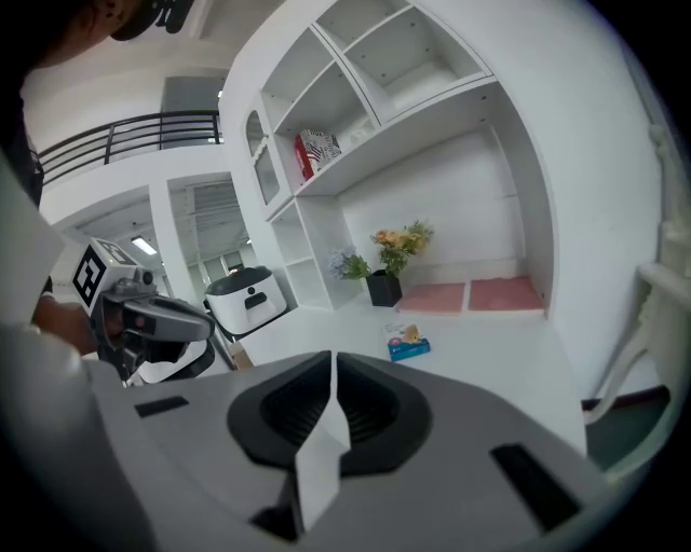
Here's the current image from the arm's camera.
measured depth of the spot at x=284, y=303: 127.2 centimetres
the spot at x=323, y=328 range from camera: 58.2 centimetres
farther object (the spot at x=254, y=347 | the spot at x=384, y=153): the spot at x=254, y=347
viewer distance to the spot at x=216, y=212: 271.6 centimetres
the spot at x=204, y=160 depth from viewpoint: 141.8 centimetres
estimated depth of the spot at x=403, y=246: 45.4 centimetres
